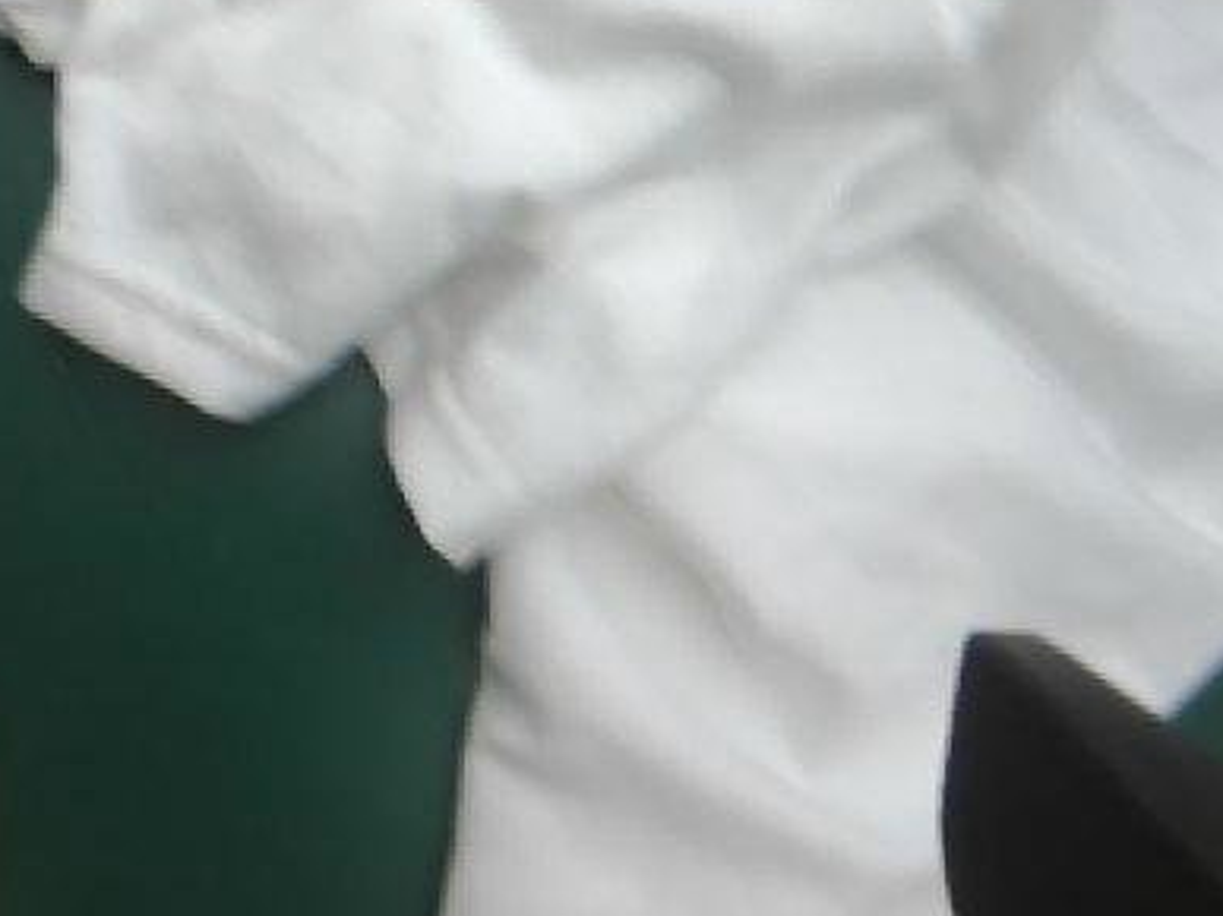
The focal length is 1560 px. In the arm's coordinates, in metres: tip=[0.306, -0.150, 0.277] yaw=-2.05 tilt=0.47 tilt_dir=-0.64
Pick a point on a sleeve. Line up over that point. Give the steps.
Sleeve: at (194, 282)
Spot straight below the gripper: (396, 584)
Error right in the picture ≈ -0.038 m
Error up in the picture ≈ 0.059 m
Picture right, in the arm's axes = (cos(yaw), sin(yaw)) = (cos(-2.05), sin(-2.05)) = (-0.461, -0.887)
Picture up, in the arm's axes = (-sin(yaw), cos(yaw)) = (0.887, -0.461)
Move = error right * picture right + error up * picture up = -0.038 * (-0.461, -0.887) + 0.059 * (0.887, -0.461) = (0.070, 0.007) m
New position = tip + move = (0.306, -0.150) + (0.070, 0.007) = (0.376, -0.143) m
Distance to move = sqrt(0.070^2 + 0.007^2) = 0.070 m
Lined up to begin with (within 0.02 m)? 0.070 >= 0.02, so no
